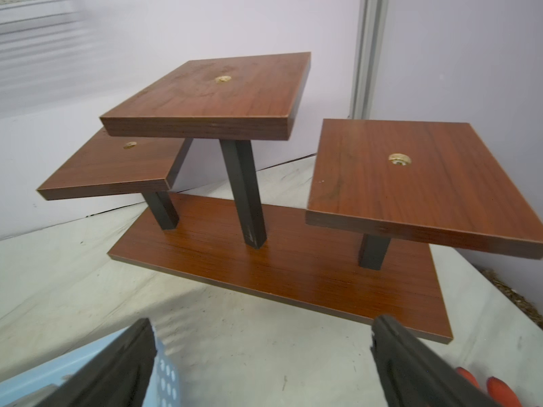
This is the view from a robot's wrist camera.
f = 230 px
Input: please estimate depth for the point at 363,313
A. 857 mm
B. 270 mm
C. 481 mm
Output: B
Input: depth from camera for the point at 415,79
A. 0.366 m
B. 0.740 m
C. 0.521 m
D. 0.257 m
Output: A
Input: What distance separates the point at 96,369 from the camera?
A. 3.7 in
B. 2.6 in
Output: B
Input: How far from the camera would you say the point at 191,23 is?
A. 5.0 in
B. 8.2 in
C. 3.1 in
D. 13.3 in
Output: D
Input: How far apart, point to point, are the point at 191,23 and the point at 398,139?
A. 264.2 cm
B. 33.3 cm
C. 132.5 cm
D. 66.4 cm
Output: B
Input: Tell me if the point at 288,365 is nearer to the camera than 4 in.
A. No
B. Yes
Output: A
